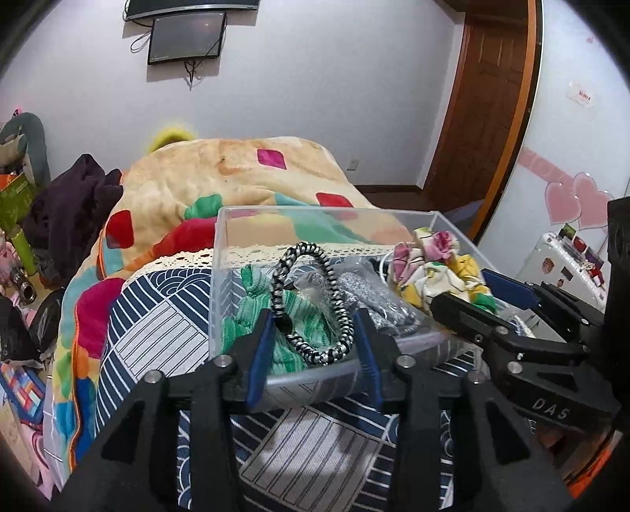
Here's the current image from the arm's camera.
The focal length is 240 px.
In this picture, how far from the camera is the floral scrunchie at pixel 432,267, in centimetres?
Close to 14.6 cm.
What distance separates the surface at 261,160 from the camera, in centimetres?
That's 63.1 cm.
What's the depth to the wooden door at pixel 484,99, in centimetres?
Looks like 128.1 cm.
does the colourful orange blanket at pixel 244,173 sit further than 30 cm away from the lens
Yep.
